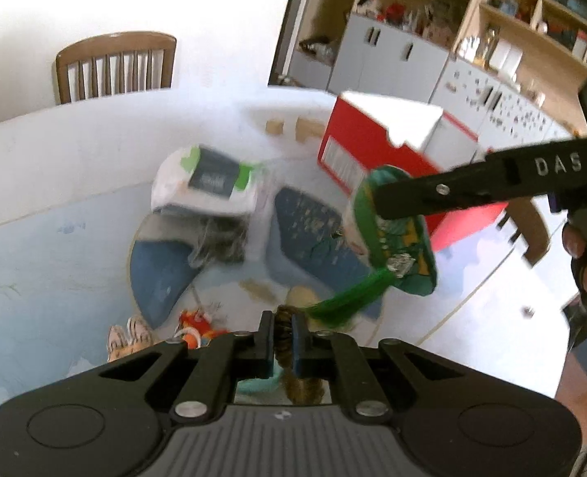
point (x=284, y=9) distance from viewpoint (cm): 111.5
how much farther point (x=255, y=144) is than point (x=177, y=240) (cm): 15.6
farther one between point (x=108, y=201) and point (x=420, y=273): point (x=108, y=201)
camera-to-point (x=355, y=346) distance (cm): 9.2
point (x=355, y=70) camera depth (cm): 228.4
estimated 3D distance, point (x=177, y=240) to point (x=108, y=201) (cm): 9.9
